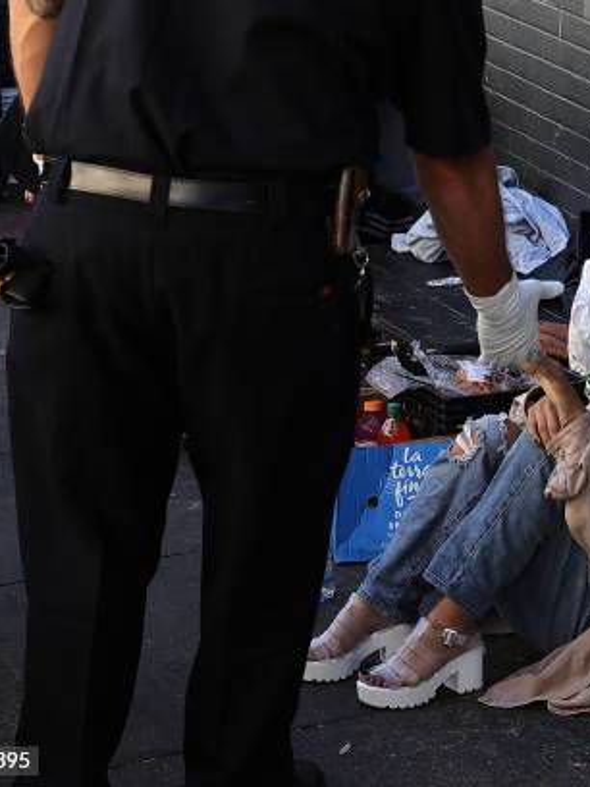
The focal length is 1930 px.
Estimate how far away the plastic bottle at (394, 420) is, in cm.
564.8
